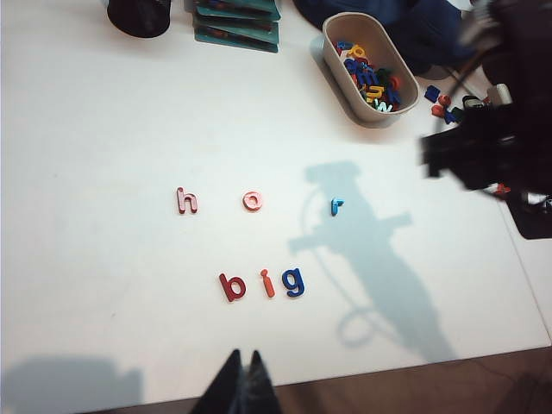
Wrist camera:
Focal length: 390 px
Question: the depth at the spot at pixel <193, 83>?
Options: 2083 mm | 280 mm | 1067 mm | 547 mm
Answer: 547 mm

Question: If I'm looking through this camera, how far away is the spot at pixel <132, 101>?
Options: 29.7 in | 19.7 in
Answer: 19.7 in

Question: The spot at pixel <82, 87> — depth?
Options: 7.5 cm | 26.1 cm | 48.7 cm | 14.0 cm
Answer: 48.7 cm

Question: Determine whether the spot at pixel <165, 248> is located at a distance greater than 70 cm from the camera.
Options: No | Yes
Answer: No

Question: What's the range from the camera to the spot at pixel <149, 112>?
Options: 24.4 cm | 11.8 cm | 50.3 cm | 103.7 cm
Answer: 50.3 cm

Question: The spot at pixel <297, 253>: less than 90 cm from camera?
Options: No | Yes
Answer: Yes

